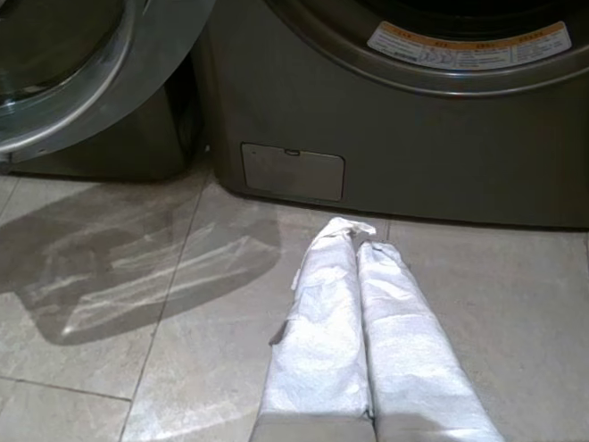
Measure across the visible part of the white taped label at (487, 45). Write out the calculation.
True size ~ 24.0 cm
Edges: (369, 45), (571, 45)
Size in pixels = 571 - 369 = 202 px
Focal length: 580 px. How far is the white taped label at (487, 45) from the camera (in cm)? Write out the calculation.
Depth = focal length * true size / size in pixels = 580 * 24.0 / 202 = 68.9 cm
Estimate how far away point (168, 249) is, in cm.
94.8
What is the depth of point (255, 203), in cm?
99.5
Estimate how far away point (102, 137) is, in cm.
91.4
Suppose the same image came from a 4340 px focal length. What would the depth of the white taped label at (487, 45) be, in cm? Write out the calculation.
Depth = focal length * true size / size in pixels = 4340 * 24.0 / 202 = 515.6 cm
